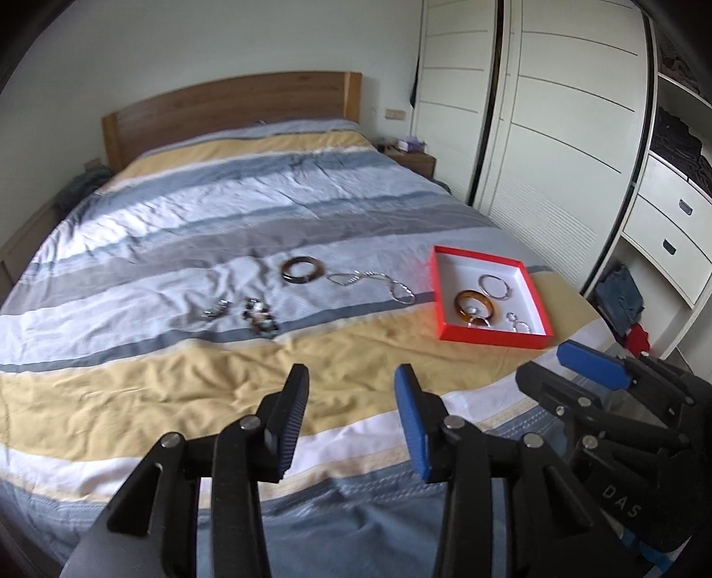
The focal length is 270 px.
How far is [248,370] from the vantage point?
0.334 metres

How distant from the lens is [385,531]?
0.611ft

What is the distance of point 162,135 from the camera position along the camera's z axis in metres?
1.232

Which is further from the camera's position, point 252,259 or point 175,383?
point 252,259

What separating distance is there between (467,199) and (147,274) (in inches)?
68.46

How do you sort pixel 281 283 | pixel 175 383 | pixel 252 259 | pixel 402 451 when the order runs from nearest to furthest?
pixel 402 451 < pixel 175 383 < pixel 281 283 < pixel 252 259

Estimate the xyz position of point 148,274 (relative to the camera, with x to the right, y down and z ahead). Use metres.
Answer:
(-0.431, -0.053, 0.459)

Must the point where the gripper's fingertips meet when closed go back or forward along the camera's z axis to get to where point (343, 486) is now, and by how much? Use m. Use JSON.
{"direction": "forward", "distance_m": 0.096}

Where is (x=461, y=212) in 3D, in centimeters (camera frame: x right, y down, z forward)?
(32.3, -25.6, 73.6)

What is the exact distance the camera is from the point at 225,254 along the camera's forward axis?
0.520 metres

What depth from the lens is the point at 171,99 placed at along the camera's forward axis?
1101mm

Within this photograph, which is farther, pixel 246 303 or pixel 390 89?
pixel 390 89

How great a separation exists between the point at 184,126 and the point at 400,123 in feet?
5.338

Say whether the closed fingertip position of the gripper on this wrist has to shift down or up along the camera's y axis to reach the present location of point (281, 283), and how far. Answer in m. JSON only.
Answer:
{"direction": "up", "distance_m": 0.062}

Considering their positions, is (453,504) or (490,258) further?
(490,258)

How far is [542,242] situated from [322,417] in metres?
1.360

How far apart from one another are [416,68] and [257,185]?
1776 mm

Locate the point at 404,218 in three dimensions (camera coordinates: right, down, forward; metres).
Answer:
(0.135, -0.207, 0.672)

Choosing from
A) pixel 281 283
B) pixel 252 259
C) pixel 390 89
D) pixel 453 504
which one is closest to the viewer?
pixel 453 504

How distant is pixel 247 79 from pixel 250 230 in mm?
1464

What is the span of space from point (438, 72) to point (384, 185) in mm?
1406

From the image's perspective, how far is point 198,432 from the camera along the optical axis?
25.4 cm

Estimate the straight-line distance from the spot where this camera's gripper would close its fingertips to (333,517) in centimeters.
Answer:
17.9

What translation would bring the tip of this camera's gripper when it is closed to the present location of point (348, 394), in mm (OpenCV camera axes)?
(-5, 80, 187)

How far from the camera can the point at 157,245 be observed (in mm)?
547

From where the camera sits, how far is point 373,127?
1.815 meters

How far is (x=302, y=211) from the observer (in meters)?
0.685
